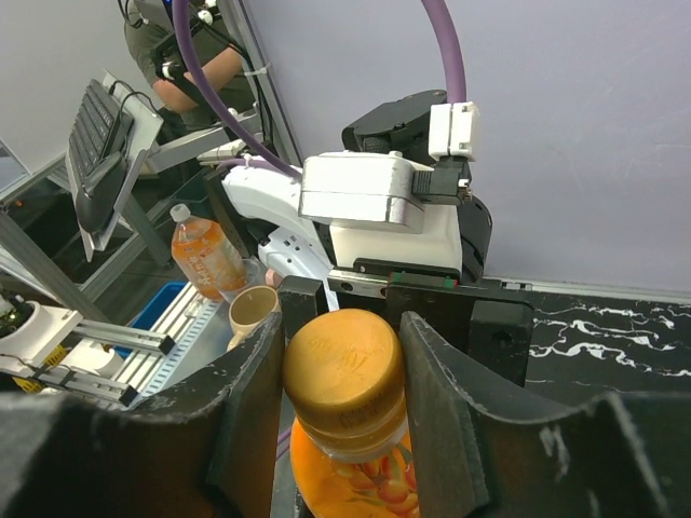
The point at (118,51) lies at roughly 6.8 ft from the camera.
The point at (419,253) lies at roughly 0.6 ft from the camera.
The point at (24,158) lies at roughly 5.8 ft from the camera.
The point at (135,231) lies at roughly 7.4 ft from the camera.
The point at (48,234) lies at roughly 7.7 ft from the camera.
